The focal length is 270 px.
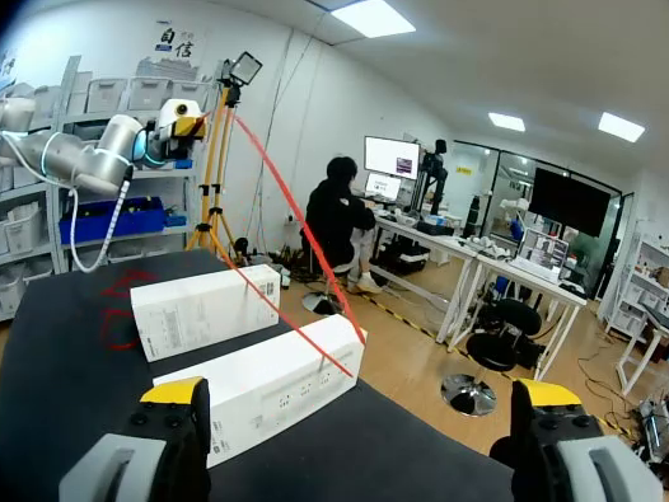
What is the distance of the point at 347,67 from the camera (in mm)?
2860

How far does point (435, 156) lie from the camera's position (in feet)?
9.70

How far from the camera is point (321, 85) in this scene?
8.963ft

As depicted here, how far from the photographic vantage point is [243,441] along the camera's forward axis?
240mm

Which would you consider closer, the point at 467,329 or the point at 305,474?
the point at 305,474

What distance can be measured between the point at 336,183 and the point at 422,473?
1658 millimetres

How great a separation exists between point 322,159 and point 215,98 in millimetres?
1567

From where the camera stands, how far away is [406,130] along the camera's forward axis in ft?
13.38

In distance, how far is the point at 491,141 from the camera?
4598 mm

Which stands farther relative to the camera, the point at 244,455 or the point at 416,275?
the point at 416,275

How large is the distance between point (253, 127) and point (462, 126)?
14.285 feet

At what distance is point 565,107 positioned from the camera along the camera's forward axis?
1.93m

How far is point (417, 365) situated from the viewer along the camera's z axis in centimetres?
156.6

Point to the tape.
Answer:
(265,162)

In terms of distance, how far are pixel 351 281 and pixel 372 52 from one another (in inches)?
108.57

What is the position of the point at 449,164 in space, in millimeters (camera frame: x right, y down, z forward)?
(2484, -1947, 5311)

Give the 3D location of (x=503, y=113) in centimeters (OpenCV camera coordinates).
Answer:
(253.9, -221.2, 317.0)

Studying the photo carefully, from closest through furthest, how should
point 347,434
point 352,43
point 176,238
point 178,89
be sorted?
1. point 347,434
2. point 178,89
3. point 176,238
4. point 352,43
